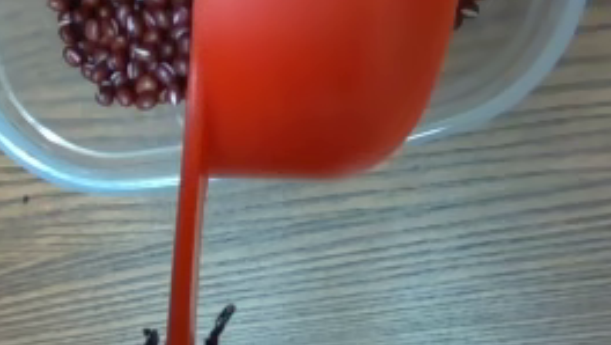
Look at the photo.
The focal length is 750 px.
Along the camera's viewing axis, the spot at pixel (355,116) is 3.1 inches out.
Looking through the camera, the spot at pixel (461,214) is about 11.1 inches away.
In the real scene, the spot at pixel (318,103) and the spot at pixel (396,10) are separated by 0.5 inches, point to point.
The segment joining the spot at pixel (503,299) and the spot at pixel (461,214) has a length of 1.6 inches.
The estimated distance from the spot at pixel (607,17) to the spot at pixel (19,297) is 9.7 inches.
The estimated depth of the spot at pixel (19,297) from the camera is 12.2 inches.
